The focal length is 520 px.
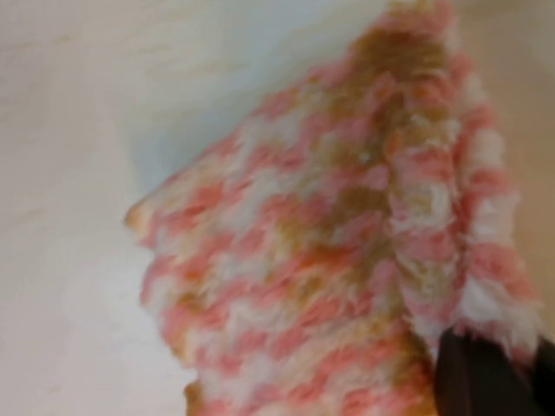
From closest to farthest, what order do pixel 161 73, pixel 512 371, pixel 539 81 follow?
pixel 512 371 → pixel 539 81 → pixel 161 73

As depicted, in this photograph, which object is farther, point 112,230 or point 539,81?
point 112,230

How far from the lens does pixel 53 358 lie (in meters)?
0.25

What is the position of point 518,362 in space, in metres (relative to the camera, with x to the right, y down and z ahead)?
(0.046, 0.027, 0.097)

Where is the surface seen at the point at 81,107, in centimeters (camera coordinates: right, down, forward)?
(-7.9, -4.5, 22.1)

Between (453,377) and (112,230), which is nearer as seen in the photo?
(453,377)

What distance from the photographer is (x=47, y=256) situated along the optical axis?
24.3 centimetres

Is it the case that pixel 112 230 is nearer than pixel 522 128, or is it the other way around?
pixel 522 128

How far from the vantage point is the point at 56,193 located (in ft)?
0.77

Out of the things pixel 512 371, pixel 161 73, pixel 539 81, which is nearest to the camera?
pixel 512 371

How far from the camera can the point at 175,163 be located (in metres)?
0.20

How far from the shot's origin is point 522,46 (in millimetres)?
135

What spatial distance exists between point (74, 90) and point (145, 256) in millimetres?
78

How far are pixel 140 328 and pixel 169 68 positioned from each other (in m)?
0.10

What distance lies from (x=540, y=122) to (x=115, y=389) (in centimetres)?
19.2

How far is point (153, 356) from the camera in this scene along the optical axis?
0.699 ft

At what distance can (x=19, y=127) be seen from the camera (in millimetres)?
244

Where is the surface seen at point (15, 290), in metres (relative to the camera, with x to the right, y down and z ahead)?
(-0.123, 0.037, 0.255)

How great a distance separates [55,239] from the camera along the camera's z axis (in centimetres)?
23.8

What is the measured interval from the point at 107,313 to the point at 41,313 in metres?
0.04

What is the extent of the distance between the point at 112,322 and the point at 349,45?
0.489 ft

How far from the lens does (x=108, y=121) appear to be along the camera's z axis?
214 millimetres
